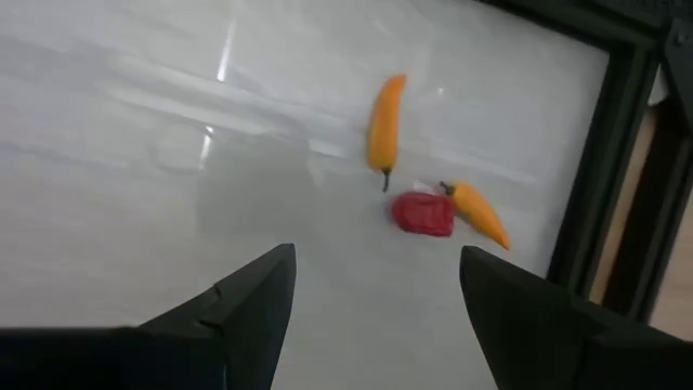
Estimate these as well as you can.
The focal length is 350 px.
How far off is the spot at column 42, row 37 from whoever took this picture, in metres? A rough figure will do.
0.17 metres.

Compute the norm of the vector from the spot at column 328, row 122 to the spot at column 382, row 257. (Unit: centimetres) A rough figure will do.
9 centimetres.

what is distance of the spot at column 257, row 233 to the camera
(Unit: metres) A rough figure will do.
0.20 metres.

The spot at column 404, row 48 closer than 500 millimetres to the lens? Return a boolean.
True

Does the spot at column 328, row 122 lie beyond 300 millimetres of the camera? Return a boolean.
False

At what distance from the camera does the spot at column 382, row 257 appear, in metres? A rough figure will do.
0.22 metres.

